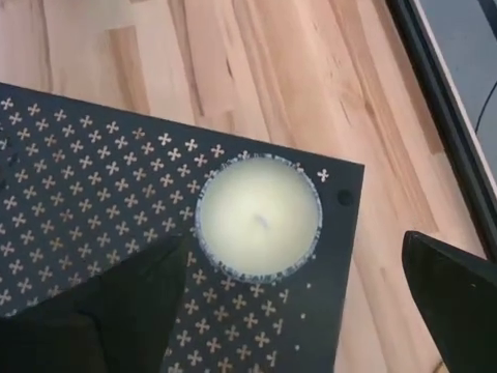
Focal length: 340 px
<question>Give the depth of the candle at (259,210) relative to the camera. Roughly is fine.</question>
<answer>16 cm.</answer>
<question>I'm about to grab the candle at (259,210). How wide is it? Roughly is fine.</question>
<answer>6 cm.</answer>
